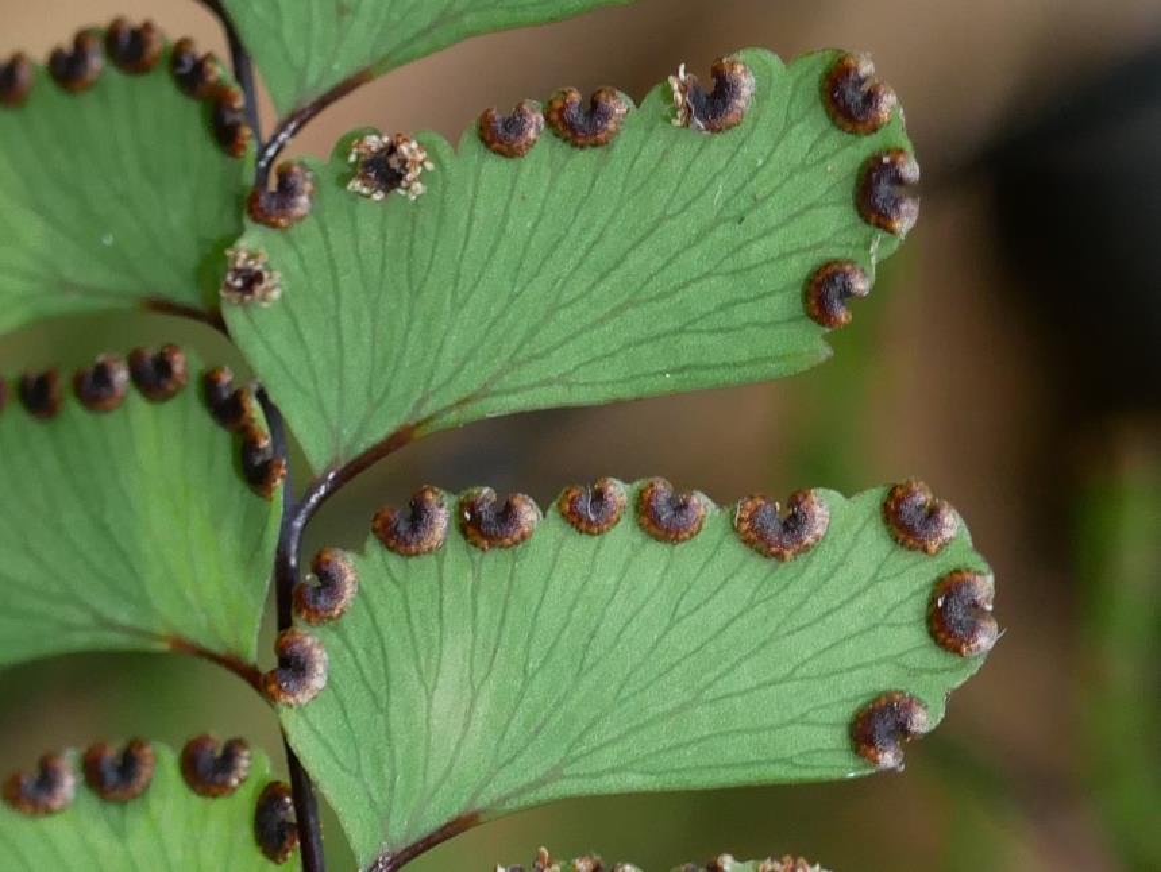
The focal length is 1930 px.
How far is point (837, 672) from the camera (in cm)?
3.9
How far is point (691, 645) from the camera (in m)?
0.039
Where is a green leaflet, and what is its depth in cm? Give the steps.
Position in the image: (566, 271)
Opposite edges: (247, 352), (906, 147)
Size in pixels = √((906 - 247)² + (352 - 147)²) = 690 px
Real size ≈ 1.4 cm
Depth = focal length · real size / size in pixels = 1930 · 1.4 / 690 = 3.9 cm
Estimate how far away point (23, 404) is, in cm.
4.2
